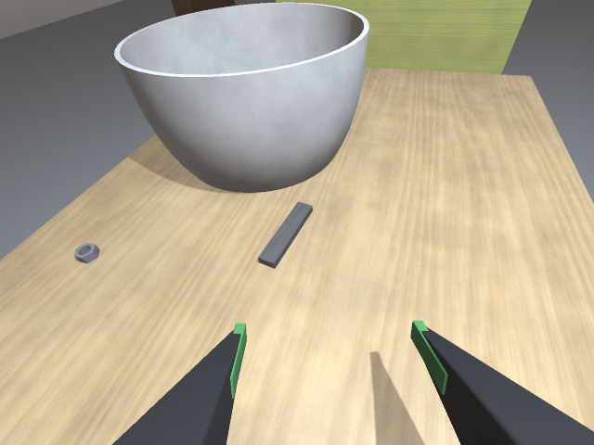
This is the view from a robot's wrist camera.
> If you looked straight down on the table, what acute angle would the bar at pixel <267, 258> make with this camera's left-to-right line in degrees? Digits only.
63
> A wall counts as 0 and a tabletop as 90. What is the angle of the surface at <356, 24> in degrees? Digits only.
1
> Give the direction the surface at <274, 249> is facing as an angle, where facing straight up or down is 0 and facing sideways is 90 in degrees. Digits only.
0
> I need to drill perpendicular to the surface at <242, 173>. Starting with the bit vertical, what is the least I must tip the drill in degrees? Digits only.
73
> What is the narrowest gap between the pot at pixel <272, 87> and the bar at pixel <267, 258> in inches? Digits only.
1.1
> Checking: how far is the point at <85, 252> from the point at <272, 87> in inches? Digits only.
8.8
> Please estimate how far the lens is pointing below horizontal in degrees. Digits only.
46
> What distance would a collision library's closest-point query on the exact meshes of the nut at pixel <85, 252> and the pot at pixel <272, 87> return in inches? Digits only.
4.3
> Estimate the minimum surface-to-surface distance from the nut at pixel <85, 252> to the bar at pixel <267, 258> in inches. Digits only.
5.9
